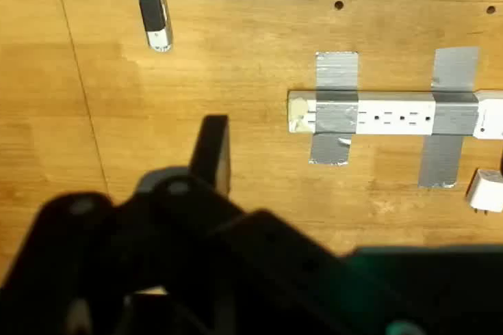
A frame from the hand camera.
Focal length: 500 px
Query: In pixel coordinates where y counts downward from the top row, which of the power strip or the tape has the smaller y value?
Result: the tape
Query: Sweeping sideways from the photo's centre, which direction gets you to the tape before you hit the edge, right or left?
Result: right
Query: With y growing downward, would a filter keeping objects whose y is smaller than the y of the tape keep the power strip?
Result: no
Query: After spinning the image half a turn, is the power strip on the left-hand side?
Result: yes
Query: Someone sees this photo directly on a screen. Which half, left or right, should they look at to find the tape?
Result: right
